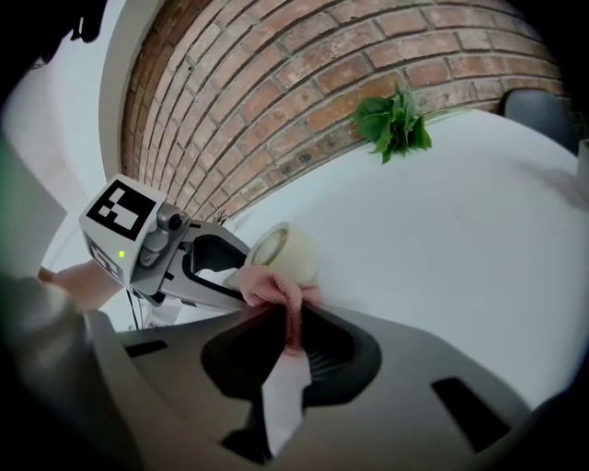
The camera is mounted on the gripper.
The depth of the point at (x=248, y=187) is 43.0 cm.
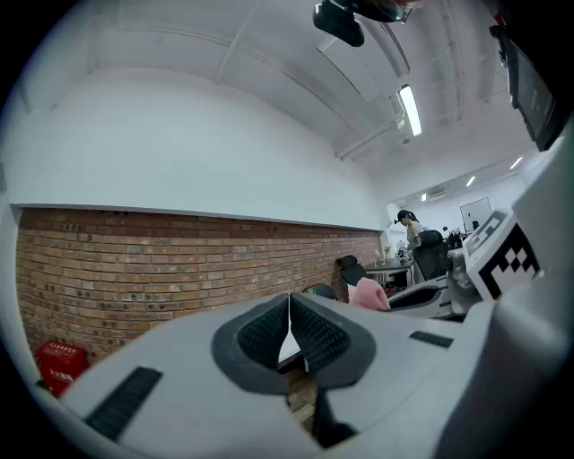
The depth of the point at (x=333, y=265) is 159.1 cm.
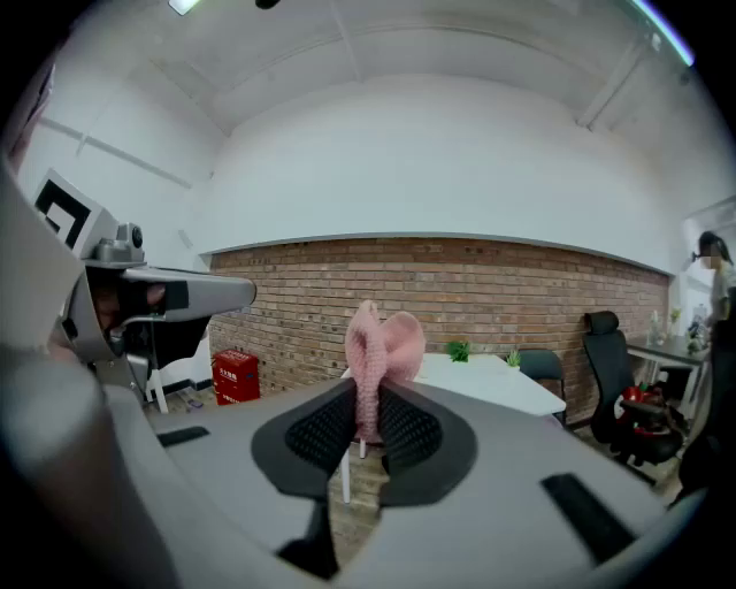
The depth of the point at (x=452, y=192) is 83.3 cm.
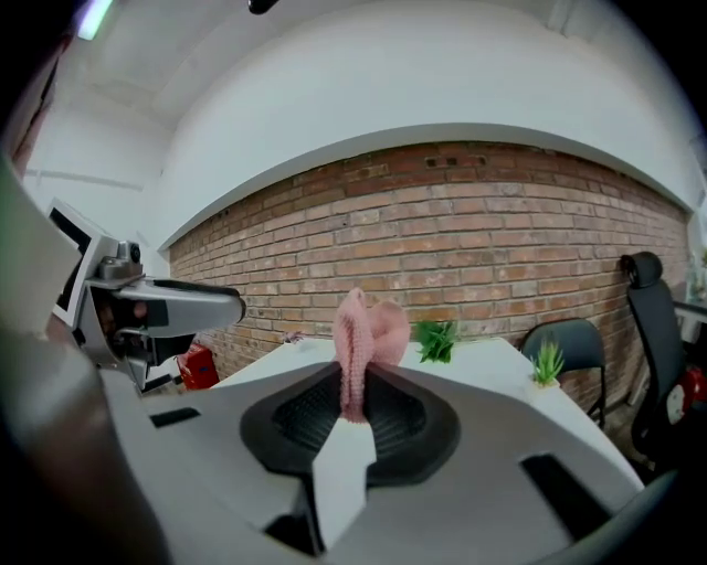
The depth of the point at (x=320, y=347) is 57.7 cm.
